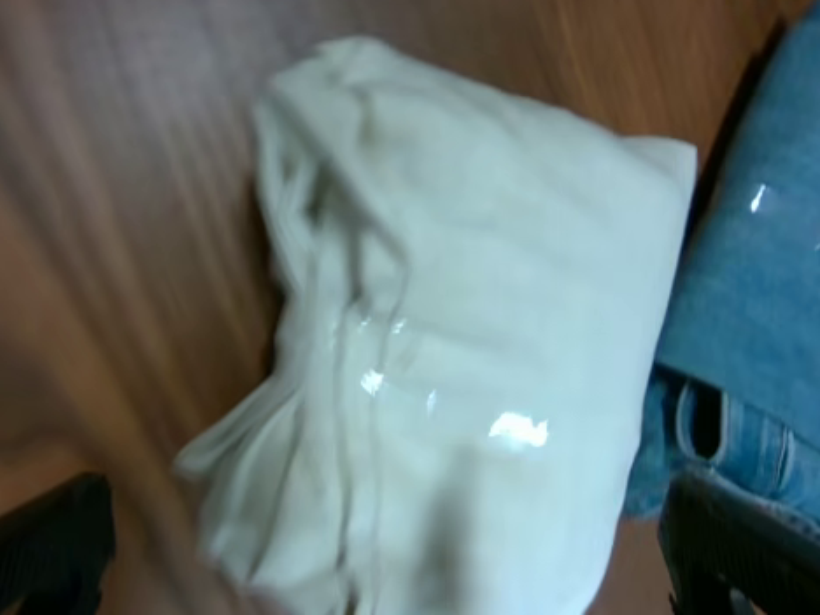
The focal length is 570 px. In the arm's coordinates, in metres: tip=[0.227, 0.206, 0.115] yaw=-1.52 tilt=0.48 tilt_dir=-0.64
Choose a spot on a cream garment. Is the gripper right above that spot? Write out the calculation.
Cream garment: pixel (414, 466)
Spot straight below the gripper: (310, 399)
Error right in the image ≈ 0.031 m
Error up in the image ≈ -0.023 m
Image right, in the arm's axes = (cos(yaw), sin(yaw)) = (cos(-1.52), sin(-1.52)) = (0.051, -0.999)
Image up, in the arm's axes = (-sin(yaw), cos(yaw)) = (0.999, 0.051)
Move = error right * image right + error up * image up = 0.031 * (0.051, -0.999) + (-0.023) * (0.999, 0.051) = (-0.021, -0.032) m
Goal = tip + move = (0.227, 0.206) + (-0.021, -0.032) = (0.206, 0.174) m
Length of the move = sqrt((-0.021)^2 + (-0.032)^2) = 0.038 m
Lined up (within 0.02 m)? 0.038 >= 0.02, so no
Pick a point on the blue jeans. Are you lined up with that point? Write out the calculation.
Blue jeans: pixel (806, 318)
Spot straight below the gripper: (310, 399)
Error right in the image ≈ 0.228 m
Error up in the image ≈ 0.013 m
Image right, in the arm's axes = (cos(yaw), sin(yaw)) = (cos(-1.52), sin(-1.52)) = (0.051, -0.999)
Image up, in the arm's axes = (-sin(yaw), cos(yaw)) = (0.999, 0.051)
Move = error right * image right + error up * image up = 0.228 * (0.051, -0.999) + 0.013 * (0.999, 0.051) = (0.025, -0.227) m
Goal = tip + move = (0.227, 0.206) + (0.025, -0.227) = (0.252, -0.021) m
Length of the move = sqrt(0.025^2 + (-0.227)^2) = 0.228 m
Lined up (within 0.02 m)? 0.228 >= 0.02, so no
